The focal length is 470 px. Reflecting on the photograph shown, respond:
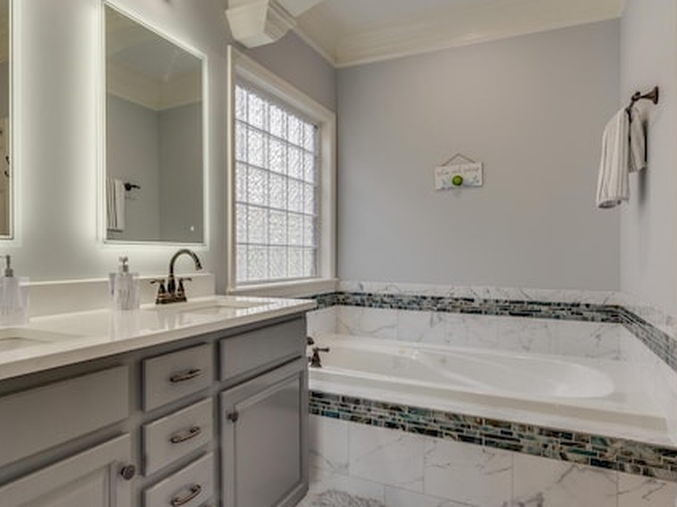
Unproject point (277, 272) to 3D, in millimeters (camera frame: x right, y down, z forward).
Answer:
(-417, 129, 3086)

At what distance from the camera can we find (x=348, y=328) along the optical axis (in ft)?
11.5

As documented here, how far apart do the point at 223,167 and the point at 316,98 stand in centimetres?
124

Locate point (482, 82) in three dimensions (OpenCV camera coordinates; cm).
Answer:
(93, -112, 319)

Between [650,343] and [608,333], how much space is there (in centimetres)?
71

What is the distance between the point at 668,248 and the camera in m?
1.96

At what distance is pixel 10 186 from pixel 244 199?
4.78ft

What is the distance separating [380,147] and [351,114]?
0.36 metres

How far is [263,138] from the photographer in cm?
295

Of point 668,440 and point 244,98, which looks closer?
point 668,440

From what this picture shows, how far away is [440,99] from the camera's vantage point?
10.8 feet

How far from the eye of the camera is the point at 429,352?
3045 millimetres

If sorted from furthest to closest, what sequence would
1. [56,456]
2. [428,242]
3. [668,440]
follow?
[428,242]
[668,440]
[56,456]

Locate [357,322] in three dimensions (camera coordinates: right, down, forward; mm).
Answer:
(128, 513, 3490)

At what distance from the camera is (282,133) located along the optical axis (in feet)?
10.4

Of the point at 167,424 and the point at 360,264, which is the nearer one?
the point at 167,424

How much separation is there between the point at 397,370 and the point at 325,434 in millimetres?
901

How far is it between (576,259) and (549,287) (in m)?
0.22

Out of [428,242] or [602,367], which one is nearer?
[602,367]

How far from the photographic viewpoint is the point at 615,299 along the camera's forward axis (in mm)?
2896

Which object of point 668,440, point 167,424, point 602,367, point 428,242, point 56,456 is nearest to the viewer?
point 56,456

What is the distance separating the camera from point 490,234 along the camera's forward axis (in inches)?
125

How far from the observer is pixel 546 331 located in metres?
3.01
